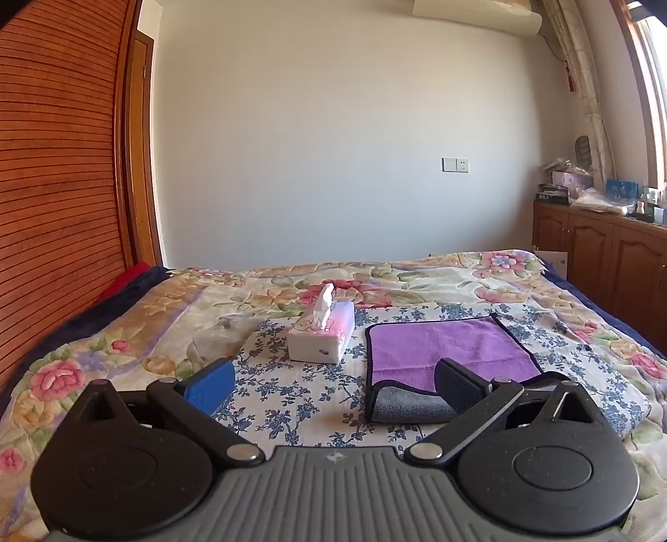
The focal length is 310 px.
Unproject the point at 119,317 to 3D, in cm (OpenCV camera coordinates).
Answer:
(-53.4, 7.0, 62.5)

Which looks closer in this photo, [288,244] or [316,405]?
[316,405]

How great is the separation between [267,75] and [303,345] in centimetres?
169.8

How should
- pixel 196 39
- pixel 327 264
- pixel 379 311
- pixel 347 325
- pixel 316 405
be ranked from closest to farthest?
pixel 316 405 < pixel 347 325 < pixel 379 311 < pixel 327 264 < pixel 196 39

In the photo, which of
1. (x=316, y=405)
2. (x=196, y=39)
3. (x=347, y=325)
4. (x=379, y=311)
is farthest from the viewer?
(x=196, y=39)

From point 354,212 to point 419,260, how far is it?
0.770 meters

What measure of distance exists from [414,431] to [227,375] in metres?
0.277

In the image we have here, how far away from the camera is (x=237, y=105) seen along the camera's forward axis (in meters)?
1.533

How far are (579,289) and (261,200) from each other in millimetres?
1853

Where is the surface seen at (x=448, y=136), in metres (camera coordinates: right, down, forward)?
(0.654, -0.889, 1.581)

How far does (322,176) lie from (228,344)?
1.313 meters

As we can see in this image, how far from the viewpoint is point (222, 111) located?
1.541 m

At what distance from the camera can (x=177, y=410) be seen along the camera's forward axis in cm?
7.3

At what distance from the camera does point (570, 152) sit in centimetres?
152.2

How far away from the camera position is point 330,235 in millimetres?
1790

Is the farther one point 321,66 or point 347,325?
point 321,66

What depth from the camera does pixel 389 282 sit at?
0.949 meters

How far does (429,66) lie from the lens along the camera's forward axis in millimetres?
1441

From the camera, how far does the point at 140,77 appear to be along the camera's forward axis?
1.316 meters

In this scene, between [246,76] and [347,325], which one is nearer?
[347,325]

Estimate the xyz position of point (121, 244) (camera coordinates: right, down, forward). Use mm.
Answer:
(-688, -143, 813)

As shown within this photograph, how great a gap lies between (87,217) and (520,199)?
215.6cm

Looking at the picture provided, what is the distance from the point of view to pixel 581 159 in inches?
57.06
